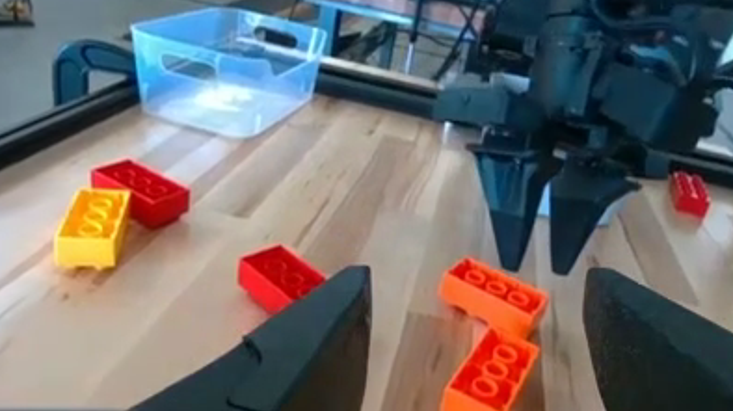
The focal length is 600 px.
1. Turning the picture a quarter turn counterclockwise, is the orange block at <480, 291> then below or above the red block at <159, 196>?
Above
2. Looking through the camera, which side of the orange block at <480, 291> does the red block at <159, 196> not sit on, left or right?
Right
